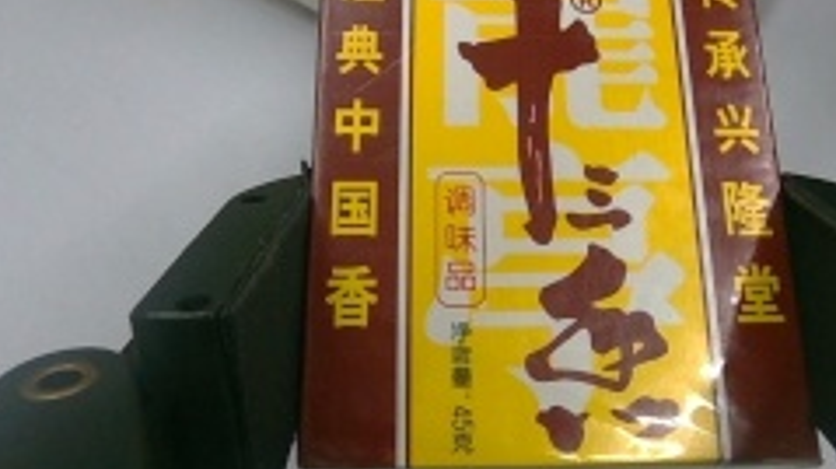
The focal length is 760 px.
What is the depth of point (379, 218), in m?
0.08
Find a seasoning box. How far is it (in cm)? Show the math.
Location: (554, 327)
Opposite edges: (316, 162), (774, 162)
Apparent size = 774 - 316 = 458 px
Actual size ≈ 5.4 cm
Depth = focal length * actual size / apparent size = 760 * 5.4 / 458 = 9.0 cm
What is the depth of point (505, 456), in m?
0.08
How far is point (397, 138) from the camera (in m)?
0.09
